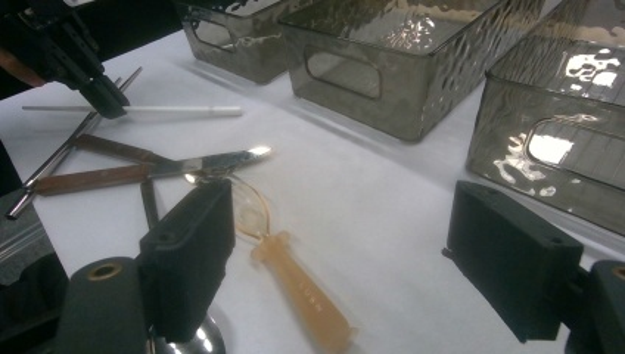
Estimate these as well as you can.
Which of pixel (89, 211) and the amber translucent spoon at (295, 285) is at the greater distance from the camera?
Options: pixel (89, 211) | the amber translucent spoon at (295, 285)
pixel (89, 211)

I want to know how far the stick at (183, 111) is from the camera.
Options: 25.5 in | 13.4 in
13.4 in

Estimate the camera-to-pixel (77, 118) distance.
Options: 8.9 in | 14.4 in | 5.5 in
14.4 in

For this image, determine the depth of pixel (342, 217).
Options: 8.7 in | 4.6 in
8.7 in

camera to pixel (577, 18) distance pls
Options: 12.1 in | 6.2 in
12.1 in

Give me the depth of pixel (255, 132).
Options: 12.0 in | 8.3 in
12.0 in

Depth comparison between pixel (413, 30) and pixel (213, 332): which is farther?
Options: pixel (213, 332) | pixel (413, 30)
pixel (413, 30)

